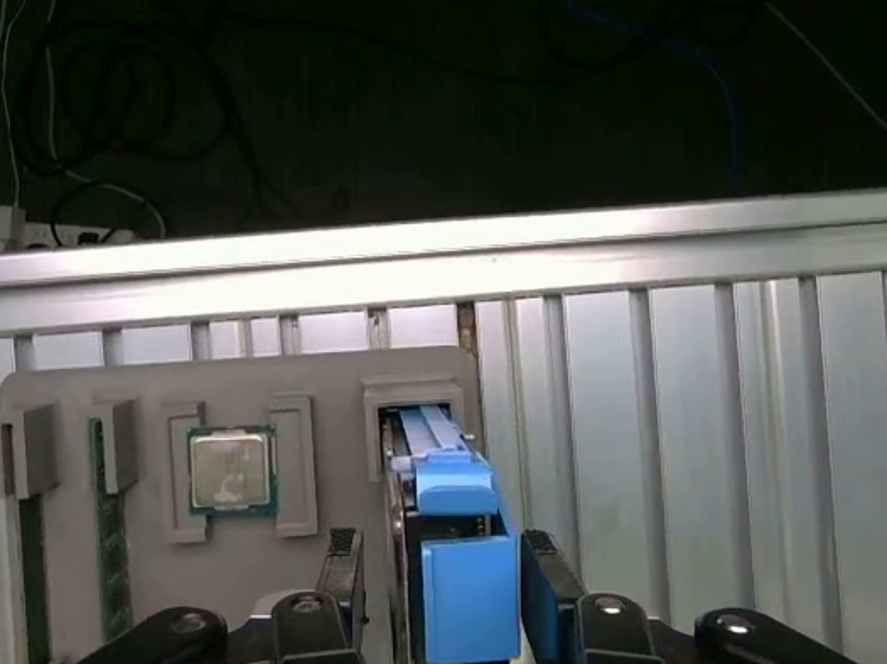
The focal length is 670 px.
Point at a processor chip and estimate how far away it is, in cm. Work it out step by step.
Position in the image: (231, 476)
Opposite edges: (231, 428), (231, 511)
Size in the image = 511 - 428 = 83 px
Actual size ≈ 3.5 cm
Distance from the camera = focal length · actual size / size in the image = 670 · 3.5 / 83 = 28.3 cm
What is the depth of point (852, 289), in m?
0.305
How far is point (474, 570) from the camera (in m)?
0.142
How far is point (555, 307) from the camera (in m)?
0.303
